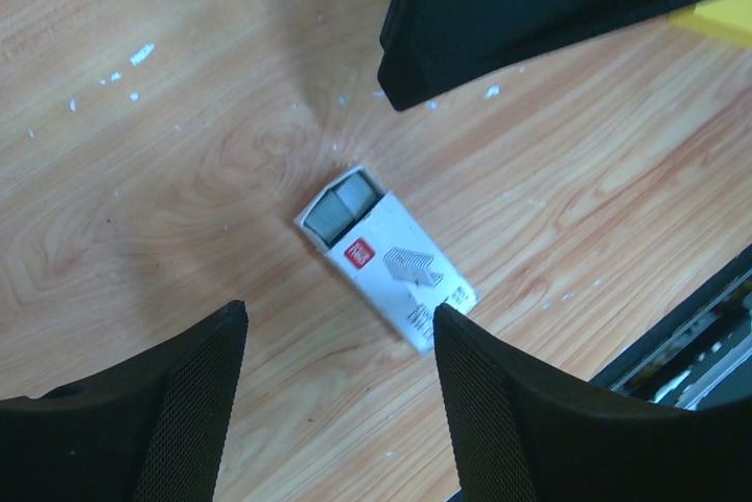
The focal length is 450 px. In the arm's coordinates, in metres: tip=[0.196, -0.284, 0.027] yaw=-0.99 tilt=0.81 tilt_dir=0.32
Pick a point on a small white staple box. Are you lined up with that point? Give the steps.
Small white staple box: at (355, 222)
Spot straight below the gripper: (324, 300)
Offset right in the image ~ 0.008 m
Offset up in the image ~ 0.029 m
Image right, in the arm's axes = (cos(yaw), sin(yaw)) = (cos(-0.99), sin(-0.99)) = (0.549, -0.836)
Image up, in the arm's axes = (-sin(yaw), cos(yaw)) = (0.836, 0.549)
Move = offset right * image right + offset up * image up = 0.008 * (0.549, -0.836) + 0.029 * (0.836, 0.549) = (0.029, 0.009) m
Goal = tip + move = (0.196, -0.284) + (0.029, 0.009) = (0.225, -0.275) m
Distance to move = sqrt(0.029**2 + 0.009**2) = 0.030 m
Lined up (within 0.02 m)? 0.030 >= 0.02, so no
